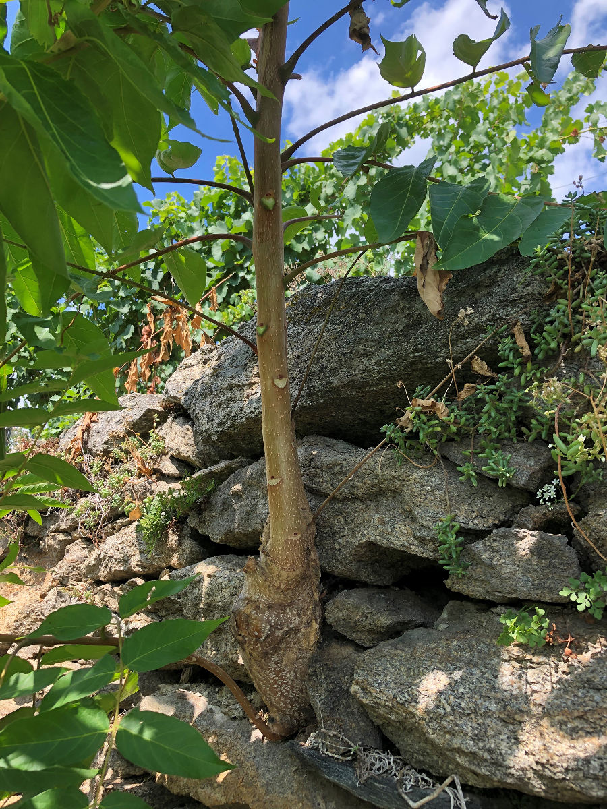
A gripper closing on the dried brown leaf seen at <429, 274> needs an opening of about 1.7in.
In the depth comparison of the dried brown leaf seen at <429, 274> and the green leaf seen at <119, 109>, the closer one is the green leaf.
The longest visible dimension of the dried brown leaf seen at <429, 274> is 4.6in.
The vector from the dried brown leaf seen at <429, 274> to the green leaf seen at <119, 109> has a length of 18.9in.
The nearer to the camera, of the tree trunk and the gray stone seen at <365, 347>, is the tree trunk.
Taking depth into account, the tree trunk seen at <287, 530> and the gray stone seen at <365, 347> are 13.2in apart.
